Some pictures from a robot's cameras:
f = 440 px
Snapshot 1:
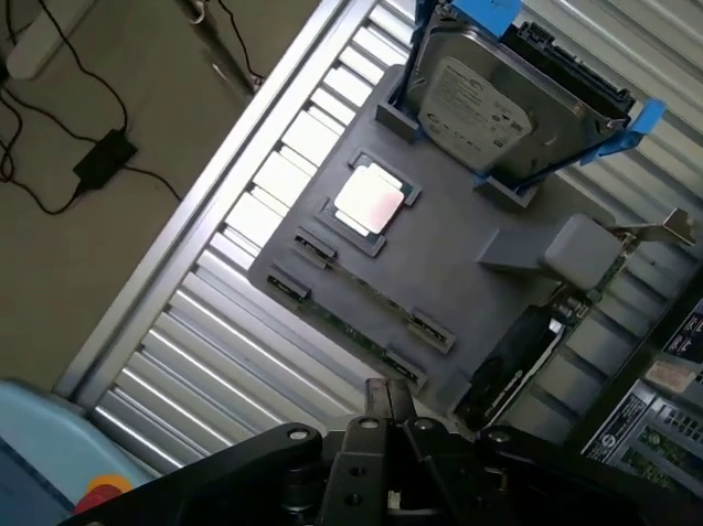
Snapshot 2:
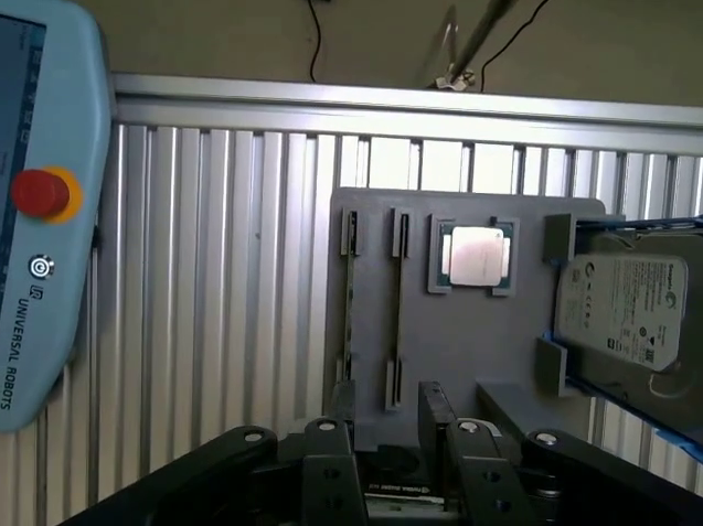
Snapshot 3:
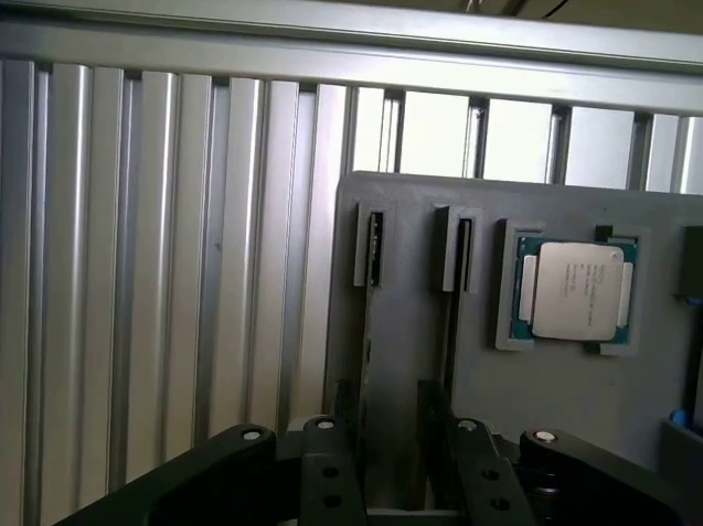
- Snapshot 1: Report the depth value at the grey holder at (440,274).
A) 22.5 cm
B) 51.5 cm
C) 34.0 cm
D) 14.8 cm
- C
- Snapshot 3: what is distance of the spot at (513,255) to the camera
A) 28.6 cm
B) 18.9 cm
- B
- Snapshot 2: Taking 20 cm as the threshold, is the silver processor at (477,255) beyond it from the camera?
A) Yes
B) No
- A
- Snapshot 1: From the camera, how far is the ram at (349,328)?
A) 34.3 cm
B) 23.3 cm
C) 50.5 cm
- A
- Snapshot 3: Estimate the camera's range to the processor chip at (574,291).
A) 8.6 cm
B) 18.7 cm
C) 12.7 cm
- B
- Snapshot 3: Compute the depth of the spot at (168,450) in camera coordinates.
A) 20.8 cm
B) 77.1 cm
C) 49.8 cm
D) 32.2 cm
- A
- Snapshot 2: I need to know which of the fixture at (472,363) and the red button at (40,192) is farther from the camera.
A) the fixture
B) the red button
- A
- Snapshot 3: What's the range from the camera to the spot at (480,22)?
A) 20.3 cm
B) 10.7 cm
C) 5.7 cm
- A
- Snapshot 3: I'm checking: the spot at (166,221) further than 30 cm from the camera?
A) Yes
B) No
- B
